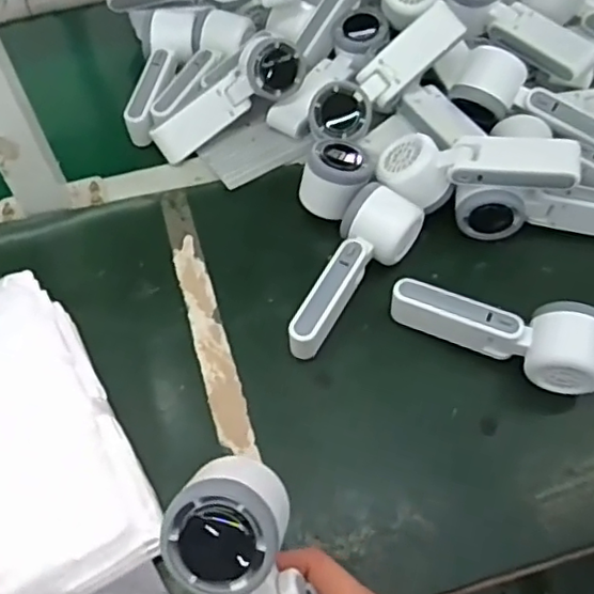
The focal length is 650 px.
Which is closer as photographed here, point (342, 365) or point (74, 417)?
point (74, 417)

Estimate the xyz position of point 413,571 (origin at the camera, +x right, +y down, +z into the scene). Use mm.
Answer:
(81, 189, 453)

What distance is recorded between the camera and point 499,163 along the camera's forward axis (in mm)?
545

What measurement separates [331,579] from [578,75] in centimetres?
52.2

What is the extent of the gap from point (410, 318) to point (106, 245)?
0.280m

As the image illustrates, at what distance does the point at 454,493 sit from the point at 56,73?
1.023 meters

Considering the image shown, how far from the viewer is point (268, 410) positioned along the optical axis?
0.516 meters

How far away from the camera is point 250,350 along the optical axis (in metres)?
0.543

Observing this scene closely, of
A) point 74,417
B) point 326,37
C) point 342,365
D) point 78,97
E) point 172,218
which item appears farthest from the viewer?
point 78,97

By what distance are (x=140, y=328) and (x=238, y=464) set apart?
0.222 metres

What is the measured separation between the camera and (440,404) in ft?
1.703

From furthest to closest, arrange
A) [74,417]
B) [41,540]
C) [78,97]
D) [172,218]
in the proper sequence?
[78,97]
[172,218]
[74,417]
[41,540]

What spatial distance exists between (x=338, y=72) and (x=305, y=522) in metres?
0.453

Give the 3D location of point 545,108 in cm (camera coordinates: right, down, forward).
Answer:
(22.5, -17.1, 60.1)

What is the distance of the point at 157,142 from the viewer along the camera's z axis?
638 mm

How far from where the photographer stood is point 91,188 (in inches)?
24.82

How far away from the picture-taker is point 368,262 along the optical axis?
564mm

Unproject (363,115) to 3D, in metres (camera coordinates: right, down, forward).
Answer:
(0.062, -0.167, 0.608)

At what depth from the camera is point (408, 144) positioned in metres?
0.576

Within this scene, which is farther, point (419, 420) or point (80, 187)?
point (80, 187)

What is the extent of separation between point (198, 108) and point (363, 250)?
0.761 ft

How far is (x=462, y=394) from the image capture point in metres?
0.522

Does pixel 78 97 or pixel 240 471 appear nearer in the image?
pixel 240 471
